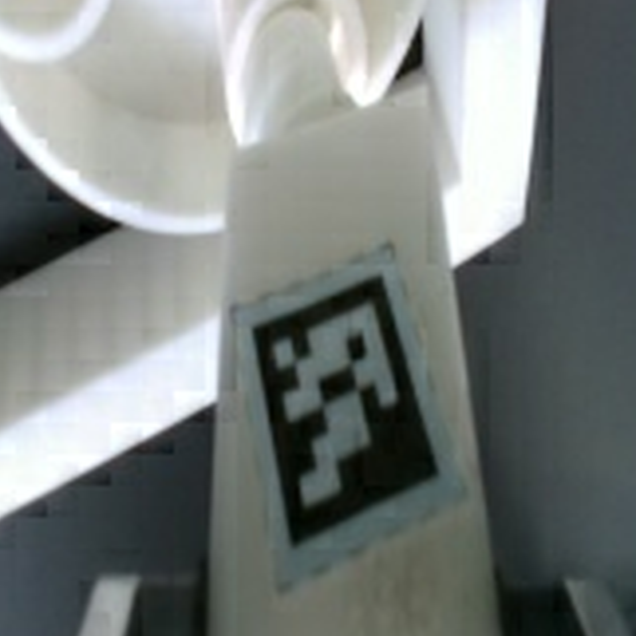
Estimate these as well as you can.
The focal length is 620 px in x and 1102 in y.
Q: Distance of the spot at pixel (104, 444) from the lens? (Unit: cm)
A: 17.6 centimetres.
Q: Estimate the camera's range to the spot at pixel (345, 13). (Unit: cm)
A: 13.7 centimetres.
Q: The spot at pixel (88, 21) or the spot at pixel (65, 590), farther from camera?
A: The spot at pixel (65, 590).
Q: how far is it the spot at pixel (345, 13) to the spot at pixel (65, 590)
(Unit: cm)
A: 19.2 centimetres.
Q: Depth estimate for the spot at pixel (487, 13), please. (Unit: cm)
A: 14.9 centimetres.
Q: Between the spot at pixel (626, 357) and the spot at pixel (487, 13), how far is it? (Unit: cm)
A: 18.5 centimetres.
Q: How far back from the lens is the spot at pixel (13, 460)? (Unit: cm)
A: 17.0 centimetres.
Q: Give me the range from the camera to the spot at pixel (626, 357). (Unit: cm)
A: 29.4 centimetres.
